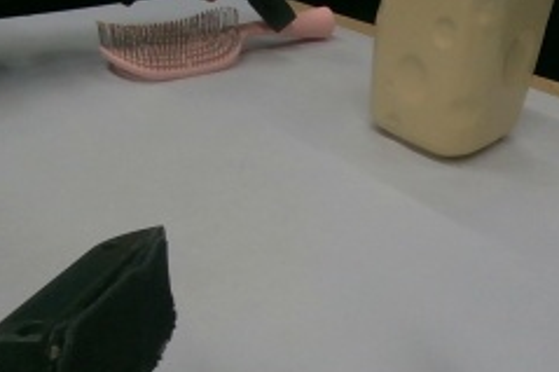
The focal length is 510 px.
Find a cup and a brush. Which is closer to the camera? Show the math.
Cup: pixel (461, 45), depth ≈ 27.7 cm
Brush: pixel (176, 45), depth ≈ 42.7 cm
Comparison: 27.7 < 42.7
Closer to the camera: cup
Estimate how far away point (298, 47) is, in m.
0.487
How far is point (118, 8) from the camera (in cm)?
57.0
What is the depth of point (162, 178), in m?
0.288
